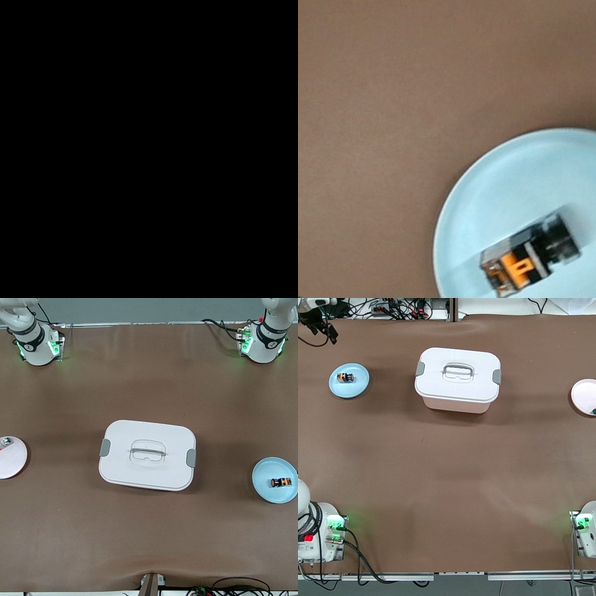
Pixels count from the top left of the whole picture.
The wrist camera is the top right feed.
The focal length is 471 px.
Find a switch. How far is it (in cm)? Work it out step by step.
Location: (528, 258)
Edge pixels: (486, 279), (570, 234)
Span in pixels = sqrt((570 - 486)^2 + (279 - 234)^2) = 95 px
Physical span: about 6.6 cm
Distance = focal length * physical span / span in pixels = 471 * 6.6 / 95 = 32.7 cm
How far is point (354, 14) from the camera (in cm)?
34.7
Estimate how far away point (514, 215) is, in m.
0.347
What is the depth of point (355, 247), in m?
0.366
